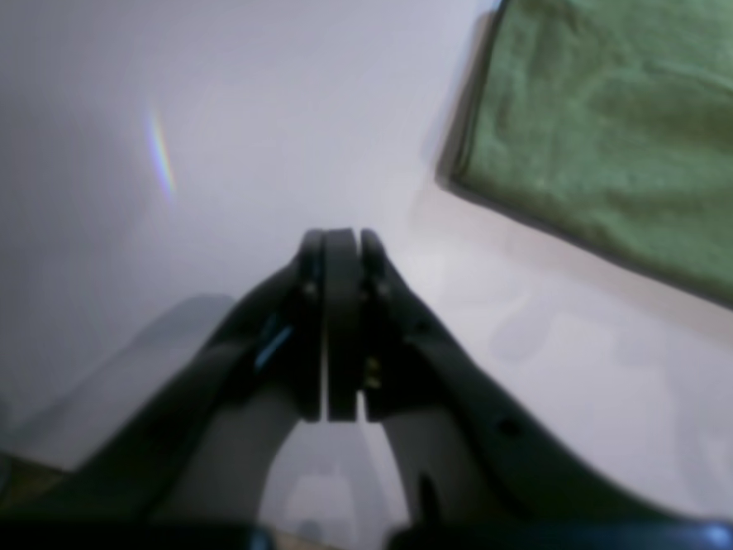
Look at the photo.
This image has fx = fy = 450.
Q1. Report the depth value at the t-shirt at pixel column 668, row 127. [centimeters] No need to be exact.
A1. about 23 cm

Q2. The spot at pixel column 590, row 410 to the t-shirt at pixel column 668, row 127, how far, in centimeters? No need to be exact.
A2. about 14 cm

Q3. Could you check which is nearer to the camera, the spot at pixel column 626, row 330 or the spot at pixel column 145, row 307?
A3. the spot at pixel column 145, row 307

Q4. Camera distance of the spot at pixel column 706, row 268, in centimeters? No need to be exact.
A4. about 22 cm

Q5. Check the photo: how much farther is the spot at pixel column 381, row 511 than the spot at pixel column 588, row 486, in centimeters? No need to be exact.
A5. about 12 cm

Q6. Taking depth into account, what's the distance between the spot at pixel column 145, row 307 and the spot at pixel column 626, row 330, in centimeters? No need to be exact.
A6. about 21 cm

